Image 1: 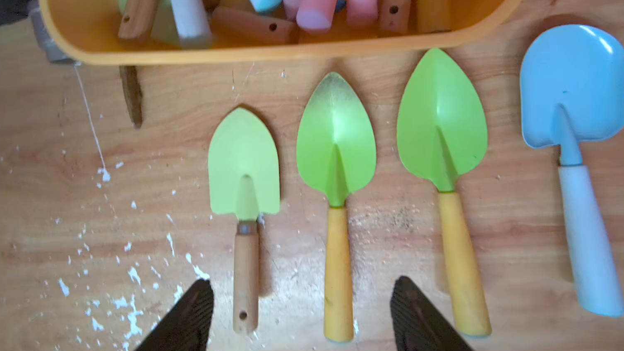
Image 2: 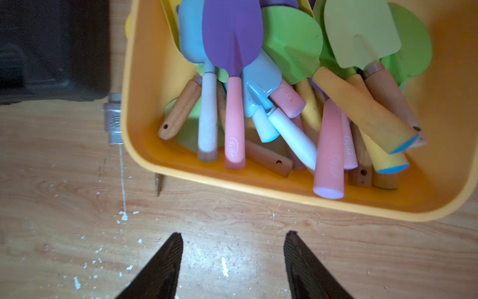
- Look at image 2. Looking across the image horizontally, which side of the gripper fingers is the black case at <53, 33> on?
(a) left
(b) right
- (a) left
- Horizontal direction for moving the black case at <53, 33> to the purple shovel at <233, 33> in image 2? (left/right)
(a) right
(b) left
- (a) right
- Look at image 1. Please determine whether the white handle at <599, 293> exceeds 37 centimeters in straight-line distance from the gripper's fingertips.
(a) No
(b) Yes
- (a) No
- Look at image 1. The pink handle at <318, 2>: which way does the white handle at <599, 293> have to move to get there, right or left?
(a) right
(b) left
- (b) left
